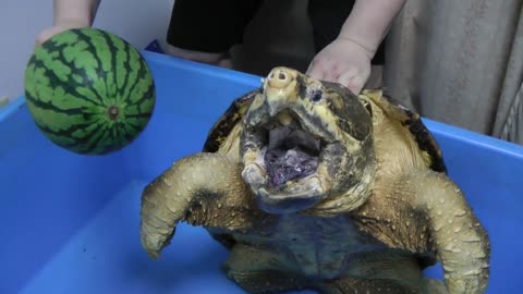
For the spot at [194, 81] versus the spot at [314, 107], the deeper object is the spot at [194, 81].
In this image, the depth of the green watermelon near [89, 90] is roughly 1.3 metres.
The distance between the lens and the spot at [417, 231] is 1.4 metres.
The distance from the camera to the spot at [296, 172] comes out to 1.2 metres.
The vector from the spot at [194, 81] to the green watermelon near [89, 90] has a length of 0.6 metres.
